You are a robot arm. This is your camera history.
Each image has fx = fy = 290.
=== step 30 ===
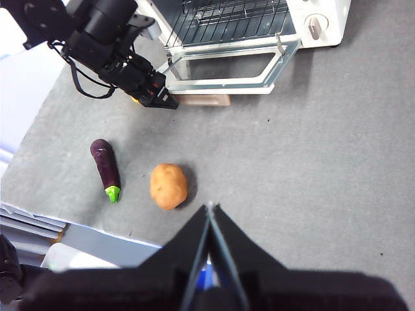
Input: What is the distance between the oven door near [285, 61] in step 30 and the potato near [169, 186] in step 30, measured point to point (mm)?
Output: 288mm
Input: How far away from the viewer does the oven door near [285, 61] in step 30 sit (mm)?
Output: 495mm
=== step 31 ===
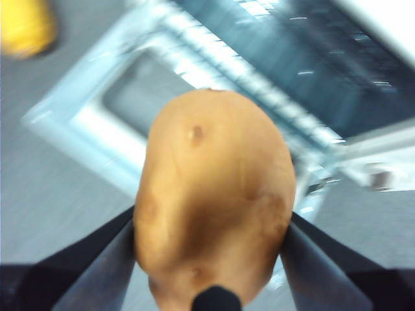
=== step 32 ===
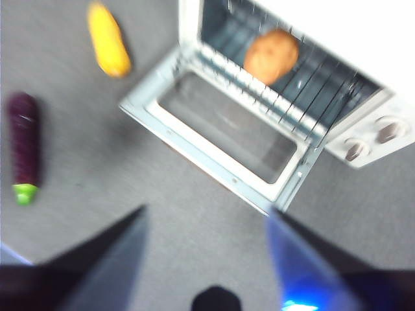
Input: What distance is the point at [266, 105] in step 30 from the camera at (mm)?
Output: 541mm
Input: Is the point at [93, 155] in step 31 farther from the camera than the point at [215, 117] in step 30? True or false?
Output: false
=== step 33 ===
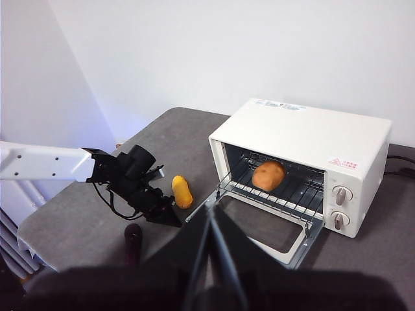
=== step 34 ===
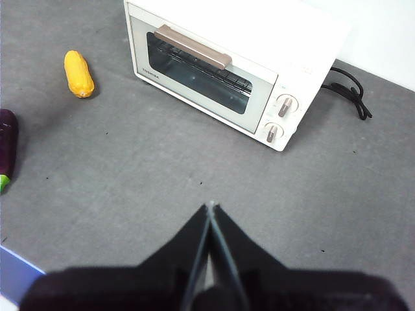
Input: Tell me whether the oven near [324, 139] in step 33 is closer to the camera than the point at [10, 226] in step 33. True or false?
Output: true
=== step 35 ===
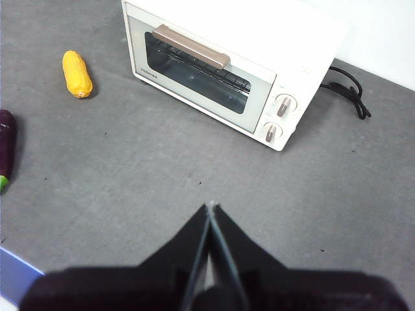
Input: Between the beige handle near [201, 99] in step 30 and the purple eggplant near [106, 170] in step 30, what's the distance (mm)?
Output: 252mm
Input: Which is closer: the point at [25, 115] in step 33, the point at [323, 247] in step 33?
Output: the point at [323, 247] in step 33
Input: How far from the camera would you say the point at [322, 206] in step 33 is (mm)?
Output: 681mm
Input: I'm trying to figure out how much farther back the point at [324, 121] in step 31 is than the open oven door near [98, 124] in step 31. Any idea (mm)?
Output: 66mm
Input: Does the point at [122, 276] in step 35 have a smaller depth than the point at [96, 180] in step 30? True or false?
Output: true
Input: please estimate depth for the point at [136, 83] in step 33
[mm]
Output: 1383mm
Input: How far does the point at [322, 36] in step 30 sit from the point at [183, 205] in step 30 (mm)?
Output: 372mm
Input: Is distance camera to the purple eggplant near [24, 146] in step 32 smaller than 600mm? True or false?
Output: true
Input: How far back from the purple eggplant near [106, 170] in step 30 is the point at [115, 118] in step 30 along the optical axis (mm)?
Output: 120mm
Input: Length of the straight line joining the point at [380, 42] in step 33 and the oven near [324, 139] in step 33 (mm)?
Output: 326mm
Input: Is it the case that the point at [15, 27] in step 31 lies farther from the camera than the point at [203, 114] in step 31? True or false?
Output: true
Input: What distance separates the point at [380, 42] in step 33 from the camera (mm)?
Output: 736mm
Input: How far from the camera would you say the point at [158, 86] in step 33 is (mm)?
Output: 1319mm
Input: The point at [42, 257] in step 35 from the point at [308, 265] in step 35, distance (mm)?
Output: 430mm
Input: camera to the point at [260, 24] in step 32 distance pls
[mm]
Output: 526mm
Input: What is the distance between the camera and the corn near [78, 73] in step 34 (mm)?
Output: 616mm
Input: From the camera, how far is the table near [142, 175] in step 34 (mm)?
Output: 551mm
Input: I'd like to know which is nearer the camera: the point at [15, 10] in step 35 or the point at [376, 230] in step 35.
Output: the point at [376, 230] in step 35
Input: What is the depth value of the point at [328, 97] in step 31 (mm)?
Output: 353mm
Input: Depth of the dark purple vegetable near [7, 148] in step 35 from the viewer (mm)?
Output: 516mm
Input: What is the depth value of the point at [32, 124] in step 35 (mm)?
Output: 578mm
